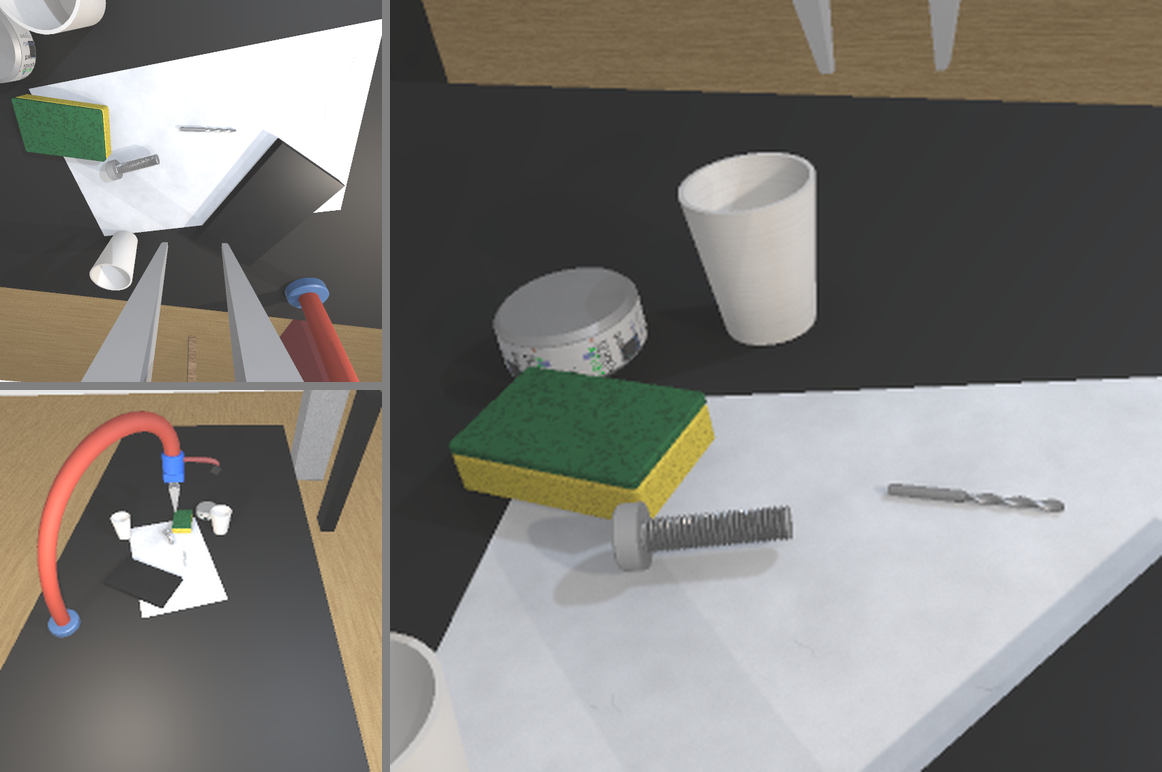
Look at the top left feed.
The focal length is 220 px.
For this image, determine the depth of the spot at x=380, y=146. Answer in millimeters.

331mm

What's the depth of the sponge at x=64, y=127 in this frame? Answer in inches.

11.6in

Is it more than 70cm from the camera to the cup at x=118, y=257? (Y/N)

N

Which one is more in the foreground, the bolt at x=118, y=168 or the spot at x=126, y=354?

the spot at x=126, y=354

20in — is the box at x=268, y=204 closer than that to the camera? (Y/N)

Y

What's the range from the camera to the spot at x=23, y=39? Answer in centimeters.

25.2cm

